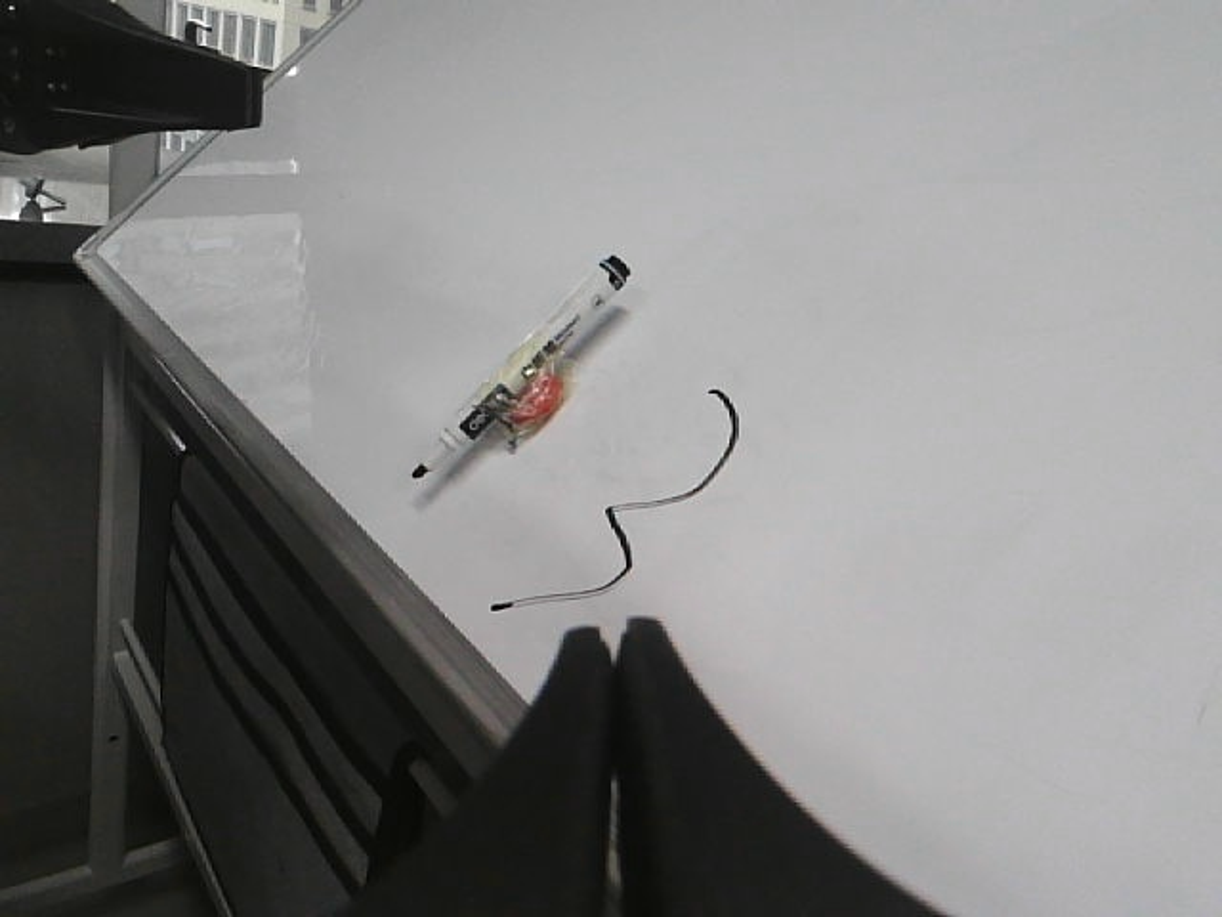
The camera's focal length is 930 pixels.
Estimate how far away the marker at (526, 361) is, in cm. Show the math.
Actual size ~ 13.7 cm
Edge pixels: (415, 478), (623, 262)
Size in the image = sqrt((623 - 415)**2 + (478 - 262)**2) = 300 px
Depth = focal length * actual size / size in the image = 930 * 13.7 / 300 = 42.5 cm
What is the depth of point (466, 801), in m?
0.076
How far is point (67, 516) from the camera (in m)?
0.951
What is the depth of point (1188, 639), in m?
0.265
